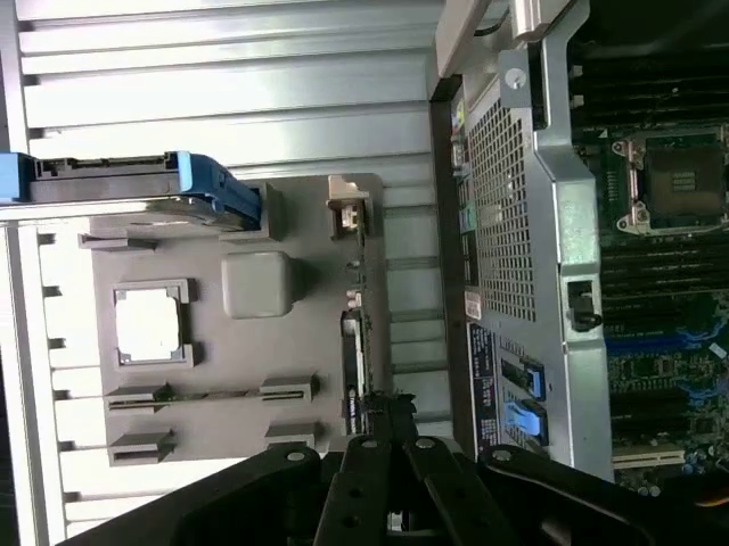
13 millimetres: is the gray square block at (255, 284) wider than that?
yes
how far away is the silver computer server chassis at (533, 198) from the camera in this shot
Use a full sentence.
The distance between the camera and the silver computer server chassis at (533, 198) comes out to 193 millimetres.
